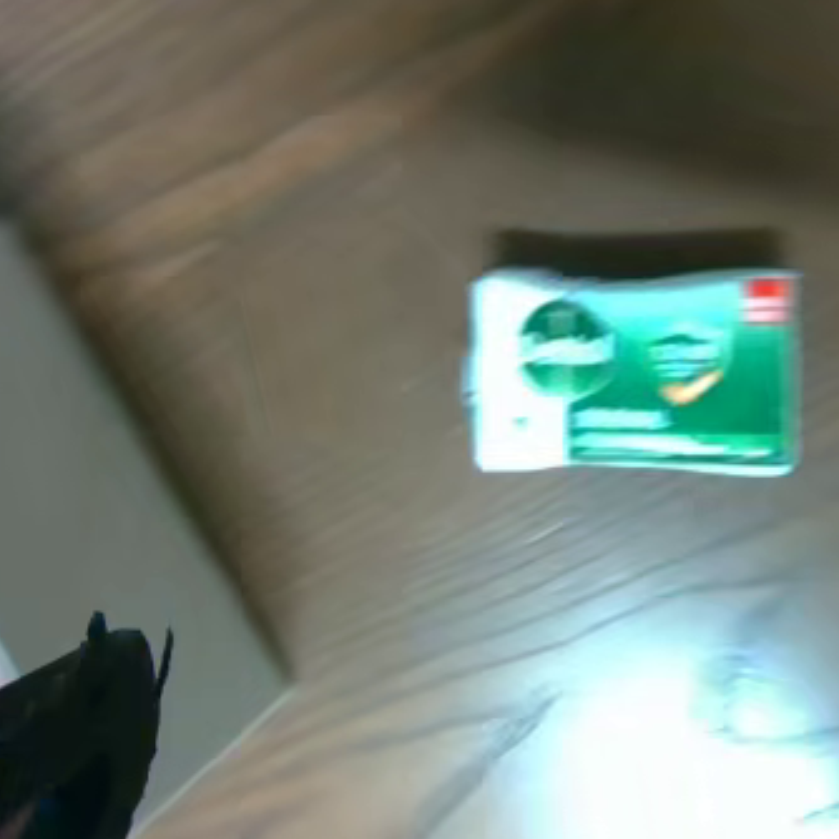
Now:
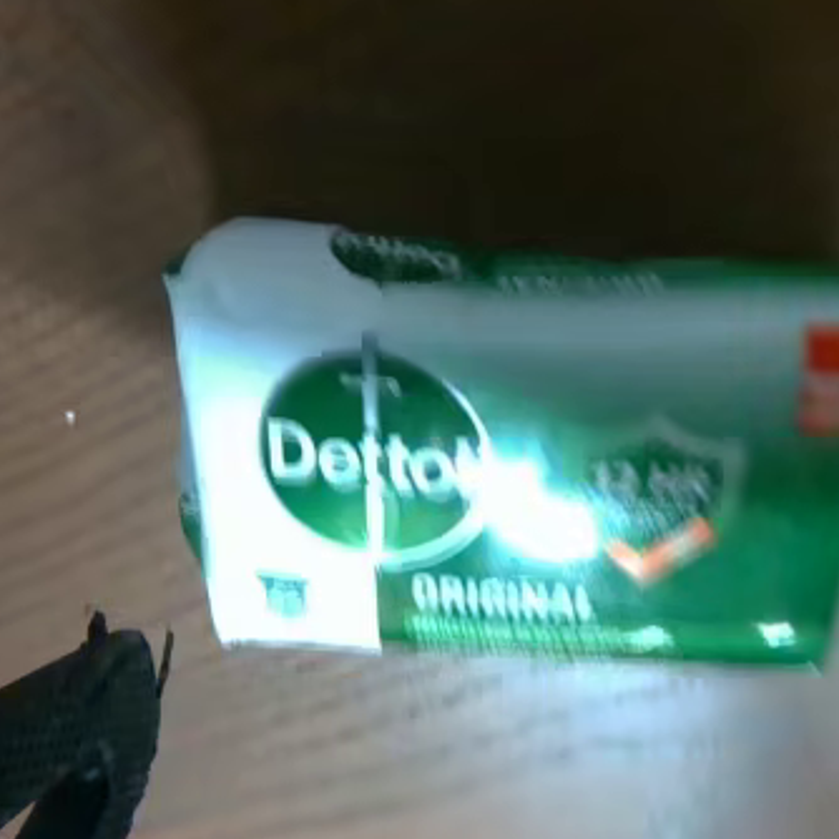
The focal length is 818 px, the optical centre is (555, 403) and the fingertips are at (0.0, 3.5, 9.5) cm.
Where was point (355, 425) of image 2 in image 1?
[557, 333]
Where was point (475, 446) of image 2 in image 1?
[607, 339]
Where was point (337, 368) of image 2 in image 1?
[549, 309]
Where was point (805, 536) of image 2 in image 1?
[759, 375]
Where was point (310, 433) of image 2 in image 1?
[538, 339]
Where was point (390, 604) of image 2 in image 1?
[570, 424]
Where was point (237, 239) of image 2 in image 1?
[507, 269]
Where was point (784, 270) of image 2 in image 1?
[742, 265]
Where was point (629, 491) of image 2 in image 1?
[675, 357]
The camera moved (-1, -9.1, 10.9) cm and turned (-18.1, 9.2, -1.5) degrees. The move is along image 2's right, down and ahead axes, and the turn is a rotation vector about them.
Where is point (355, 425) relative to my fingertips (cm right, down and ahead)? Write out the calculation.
Match in image 1: (557, 333)
Lens distortion: small
Without the rotation = (557, 333) rotated by (18.1, -9.2, 1.5) degrees = (424, 51)
Shift in y = 51 - 425 = -374 px
Pixels from centre = 51 - 403 = -352 px
Depth = (focal length · move down - pixels from centre · move ahead) / shift = (818 · (-9.1) - (-352) · 10.9) / (-374) = (-7443.8 - (-3836.8)) / (-374) = -3607 / (-374) = 9.6 cm
Right of the camera = (x - centre x) · depth / focal length = (355 - 555) · 9.6 / 818 = -2.3 cm
Down from the camera = (y - centre y) · depth / focal length = (425 - 403) · 9.6 / 818 = 0.3 cm
Offset = (right, down, depth) - fingertips = (-2.3, 0.3, 9.6) - (0.0, 3.5, 9.5) = (-2.3, -3.2, 0.1) cm
If I closed now, would that point be between the fingertips? no
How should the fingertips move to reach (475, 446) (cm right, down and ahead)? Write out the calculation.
Match in image 1: (607, 339)
Lens distortion: small
Without the rotation = (607, 339) rotated by (18.1, -9.2, 1.5) degrees = (479, 62)
Shift in y = 62 - 446 = -384 px
Pixels from centre = 62 - 403 = -341 px
Depth = (focal length · move down - pixels from centre · move ahead) / shift = (818 · (-9.1) - (-341) · 10.9) / (-384) = (-7443.8 - (-3716.9)) / (-384) = -3726.9 / (-384) = 9.7 cm
Right of the camera = (x - centre x) · depth / focal length = (475 - 555) · 9.7 / 818 = -0.9 cm
Down from the camera = (y - centre y) · depth / focal length = (446 - 403) · 9.7 / 818 = 0.5 cm
Offset = (right, down, depth) - fingertips = (-0.9, 0.5, 9.7) - (0.0, 3.5, 9.5) = (-0.9, -3.0, 0.2) cm
If I closed now, would that point be between the fingertips? no
